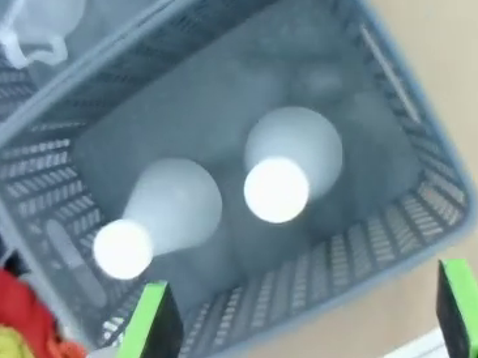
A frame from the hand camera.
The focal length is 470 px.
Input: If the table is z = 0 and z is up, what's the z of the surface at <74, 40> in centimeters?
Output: 1.5cm
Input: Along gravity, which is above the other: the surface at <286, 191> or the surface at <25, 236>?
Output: The surface at <286, 191>
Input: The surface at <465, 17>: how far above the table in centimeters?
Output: 0.0cm
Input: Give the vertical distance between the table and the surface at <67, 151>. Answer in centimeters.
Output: 1.9cm
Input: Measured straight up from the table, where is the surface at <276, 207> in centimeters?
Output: 15.0cm
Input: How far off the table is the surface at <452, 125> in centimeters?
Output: 0.0cm
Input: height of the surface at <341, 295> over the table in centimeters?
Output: 13.1cm
